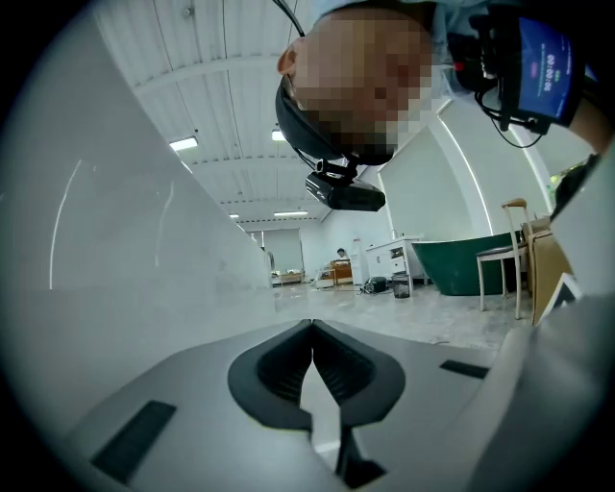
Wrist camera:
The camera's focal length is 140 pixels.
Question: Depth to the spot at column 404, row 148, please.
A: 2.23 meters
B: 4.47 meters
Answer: A

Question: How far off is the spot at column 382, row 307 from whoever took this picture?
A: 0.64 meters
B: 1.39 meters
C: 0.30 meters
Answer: B

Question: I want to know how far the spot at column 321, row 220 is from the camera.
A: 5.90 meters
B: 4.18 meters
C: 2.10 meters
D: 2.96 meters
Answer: A

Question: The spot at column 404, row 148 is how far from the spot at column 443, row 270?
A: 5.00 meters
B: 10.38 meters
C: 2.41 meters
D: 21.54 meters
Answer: C

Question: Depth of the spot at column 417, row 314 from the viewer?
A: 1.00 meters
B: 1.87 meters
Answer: A

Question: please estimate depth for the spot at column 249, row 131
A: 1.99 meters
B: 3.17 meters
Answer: A

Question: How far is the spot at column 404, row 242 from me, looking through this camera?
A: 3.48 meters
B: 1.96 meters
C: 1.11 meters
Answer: B

